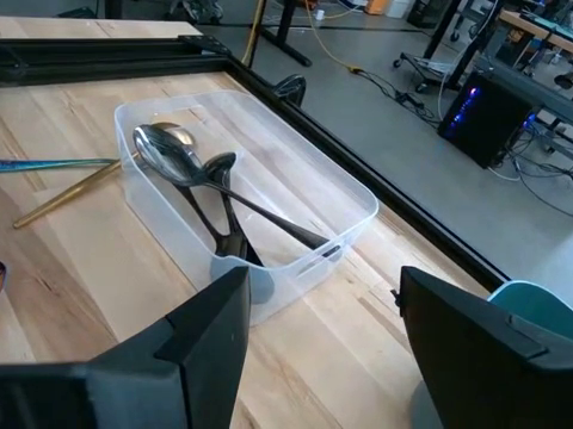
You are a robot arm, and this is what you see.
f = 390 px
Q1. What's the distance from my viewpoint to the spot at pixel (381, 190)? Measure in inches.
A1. 18.3 in

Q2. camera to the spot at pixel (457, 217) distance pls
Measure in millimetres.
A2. 2174 mm

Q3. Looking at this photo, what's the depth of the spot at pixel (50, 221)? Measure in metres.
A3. 0.309 m

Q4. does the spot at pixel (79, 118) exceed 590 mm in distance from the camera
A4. no

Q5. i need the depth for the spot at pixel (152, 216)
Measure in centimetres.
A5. 32.4 cm

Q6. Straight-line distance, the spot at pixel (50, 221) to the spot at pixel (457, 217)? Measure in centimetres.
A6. 219.5 cm

